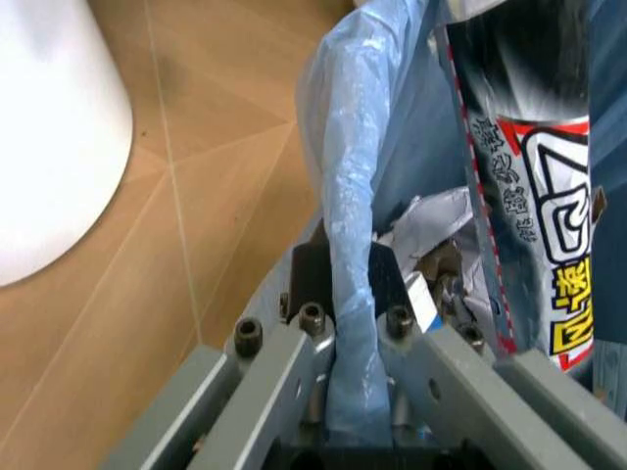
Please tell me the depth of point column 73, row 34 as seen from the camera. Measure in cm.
35.7 cm
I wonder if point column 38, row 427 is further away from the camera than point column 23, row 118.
yes
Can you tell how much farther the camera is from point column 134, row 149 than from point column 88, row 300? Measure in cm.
7.6 cm
